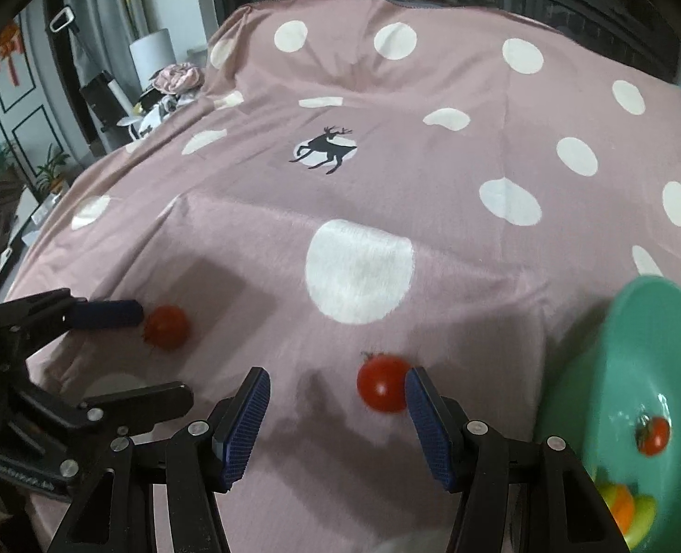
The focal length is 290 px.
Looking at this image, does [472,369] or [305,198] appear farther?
[305,198]

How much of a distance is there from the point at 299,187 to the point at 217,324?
0.139 m

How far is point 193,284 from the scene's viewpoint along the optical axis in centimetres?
18.7

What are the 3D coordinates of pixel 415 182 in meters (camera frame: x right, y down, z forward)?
(0.070, -0.089, 0.251)

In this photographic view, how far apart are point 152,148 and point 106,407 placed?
0.422m

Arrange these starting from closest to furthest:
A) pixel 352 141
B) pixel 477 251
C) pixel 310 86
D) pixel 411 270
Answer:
pixel 411 270 < pixel 477 251 < pixel 352 141 < pixel 310 86

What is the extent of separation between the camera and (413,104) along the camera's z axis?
373 millimetres

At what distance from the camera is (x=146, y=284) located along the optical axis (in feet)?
0.577

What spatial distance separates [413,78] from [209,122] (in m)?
0.327

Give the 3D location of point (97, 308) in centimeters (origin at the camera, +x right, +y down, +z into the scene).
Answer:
(-15.4, 1.6, 13.3)

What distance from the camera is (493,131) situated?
0.309 m

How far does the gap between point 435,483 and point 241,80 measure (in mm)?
624

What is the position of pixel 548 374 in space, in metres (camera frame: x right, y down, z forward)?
(0.107, 0.048, 0.112)

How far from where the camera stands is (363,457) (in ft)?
0.386

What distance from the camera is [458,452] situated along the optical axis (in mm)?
63

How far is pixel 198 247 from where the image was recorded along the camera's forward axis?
0.201 m

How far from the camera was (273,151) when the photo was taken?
0.956 feet

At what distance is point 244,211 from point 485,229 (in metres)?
0.189

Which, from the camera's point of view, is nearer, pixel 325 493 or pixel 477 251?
pixel 325 493

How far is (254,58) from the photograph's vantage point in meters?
0.414

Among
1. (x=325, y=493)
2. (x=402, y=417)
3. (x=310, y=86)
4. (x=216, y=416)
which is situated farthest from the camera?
(x=310, y=86)

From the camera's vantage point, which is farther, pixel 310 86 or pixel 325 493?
pixel 310 86

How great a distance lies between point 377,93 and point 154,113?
50.0 centimetres
